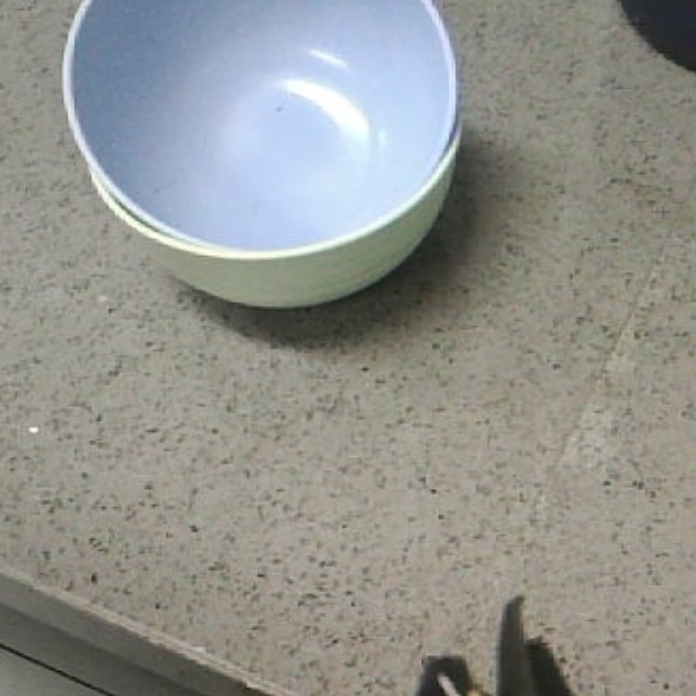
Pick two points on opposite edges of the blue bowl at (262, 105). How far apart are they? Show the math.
True size ≈ 13.1 cm
Edges: (67, 106), (456, 106)
Apparent size = 456 − 67 = 389 px
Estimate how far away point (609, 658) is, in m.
0.321
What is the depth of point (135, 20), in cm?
37.1
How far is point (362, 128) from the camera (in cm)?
41.0
